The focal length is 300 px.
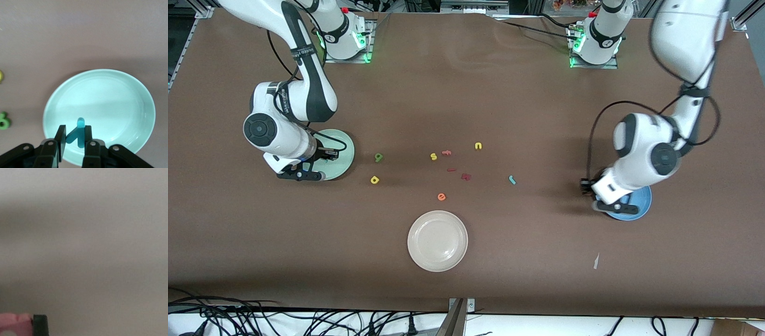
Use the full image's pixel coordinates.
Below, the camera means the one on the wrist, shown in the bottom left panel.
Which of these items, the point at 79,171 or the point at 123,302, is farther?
the point at 123,302

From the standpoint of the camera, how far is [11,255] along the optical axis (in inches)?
9.09

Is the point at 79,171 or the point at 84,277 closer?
the point at 79,171

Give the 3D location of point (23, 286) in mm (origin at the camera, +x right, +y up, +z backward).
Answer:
(-48, -27, -239)

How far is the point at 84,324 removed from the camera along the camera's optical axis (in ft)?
0.861

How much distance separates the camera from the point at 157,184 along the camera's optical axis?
25.1 centimetres

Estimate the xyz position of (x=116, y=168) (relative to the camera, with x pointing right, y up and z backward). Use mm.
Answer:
(25, 65, -238)

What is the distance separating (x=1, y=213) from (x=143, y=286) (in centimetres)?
13.2

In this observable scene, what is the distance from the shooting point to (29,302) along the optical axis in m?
0.244

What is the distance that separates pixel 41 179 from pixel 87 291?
0.320ft

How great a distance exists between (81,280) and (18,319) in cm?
11.0

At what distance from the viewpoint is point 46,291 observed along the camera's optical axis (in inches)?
9.68

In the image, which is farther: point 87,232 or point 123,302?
point 123,302

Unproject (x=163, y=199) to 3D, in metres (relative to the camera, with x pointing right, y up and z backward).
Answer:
(0.063, 0.043, -0.256)

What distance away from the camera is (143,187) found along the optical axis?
0.814 ft

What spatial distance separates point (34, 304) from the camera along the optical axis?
9.67 inches

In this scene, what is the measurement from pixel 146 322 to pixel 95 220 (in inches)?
3.92

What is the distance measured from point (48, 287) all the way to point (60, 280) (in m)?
0.012

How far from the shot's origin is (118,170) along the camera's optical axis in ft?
0.784

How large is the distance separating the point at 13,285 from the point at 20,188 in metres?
0.076

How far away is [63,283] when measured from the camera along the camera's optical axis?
24.8cm
